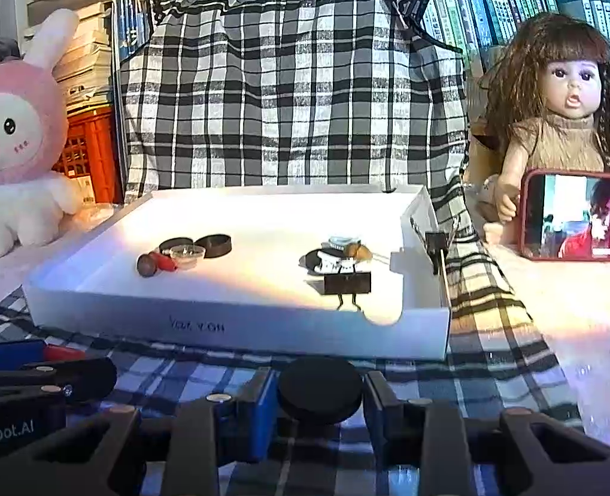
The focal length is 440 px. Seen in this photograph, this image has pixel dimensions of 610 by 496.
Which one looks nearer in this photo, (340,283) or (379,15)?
(340,283)

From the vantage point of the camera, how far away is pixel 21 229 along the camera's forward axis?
0.47 meters

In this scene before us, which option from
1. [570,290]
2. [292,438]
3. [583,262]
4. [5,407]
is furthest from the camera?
[583,262]

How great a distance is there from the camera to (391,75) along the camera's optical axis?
44.1 cm

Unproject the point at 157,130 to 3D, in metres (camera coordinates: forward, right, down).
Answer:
(0.488, -0.171, -0.137)

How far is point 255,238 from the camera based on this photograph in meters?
0.42

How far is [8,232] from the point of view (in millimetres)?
473

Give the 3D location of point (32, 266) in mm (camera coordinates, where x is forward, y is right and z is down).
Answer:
(417, -293, 16)

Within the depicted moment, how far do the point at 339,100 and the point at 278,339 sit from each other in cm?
29.5

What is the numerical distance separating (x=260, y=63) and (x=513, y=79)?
27.4 cm

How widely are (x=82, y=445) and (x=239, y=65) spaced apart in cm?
47.3

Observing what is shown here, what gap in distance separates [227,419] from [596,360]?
24.0cm

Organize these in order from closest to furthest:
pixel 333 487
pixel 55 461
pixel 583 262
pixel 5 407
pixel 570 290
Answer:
pixel 55 461
pixel 5 407
pixel 333 487
pixel 570 290
pixel 583 262

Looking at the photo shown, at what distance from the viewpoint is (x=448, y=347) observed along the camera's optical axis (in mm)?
256

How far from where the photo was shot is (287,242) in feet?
1.34

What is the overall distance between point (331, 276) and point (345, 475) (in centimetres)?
15.8

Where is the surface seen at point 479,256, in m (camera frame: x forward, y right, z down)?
(0.343, 0.141, 0.006)

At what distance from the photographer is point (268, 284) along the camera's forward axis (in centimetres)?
33.9

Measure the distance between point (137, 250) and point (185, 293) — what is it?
0.357ft

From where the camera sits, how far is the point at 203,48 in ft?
1.57

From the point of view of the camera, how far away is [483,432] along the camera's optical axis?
80 mm

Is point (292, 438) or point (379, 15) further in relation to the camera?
point (379, 15)

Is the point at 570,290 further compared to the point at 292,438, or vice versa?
the point at 570,290
